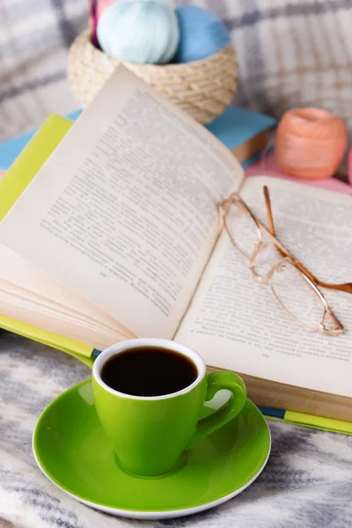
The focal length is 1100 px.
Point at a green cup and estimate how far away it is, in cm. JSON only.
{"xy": [165, 414], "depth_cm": 60.1}
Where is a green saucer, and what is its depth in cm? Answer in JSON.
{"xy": [146, 496], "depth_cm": 60.9}
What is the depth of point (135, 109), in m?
0.799
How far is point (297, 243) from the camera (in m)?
0.786
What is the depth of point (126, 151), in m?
0.773
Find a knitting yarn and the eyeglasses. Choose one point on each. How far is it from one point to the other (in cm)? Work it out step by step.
Knitting yarn: pixel (310, 143), depth ≈ 89.5 cm
Eyeglasses: pixel (282, 271), depth ≈ 75.4 cm
Difference across the image ≈ 11.0 cm
Depth difference = 89.5 - 75.4 = 14.1 cm
Total distance = √(difference across the image² + depth difference²) = √(11.0² + 14.1²) = 17.9 cm
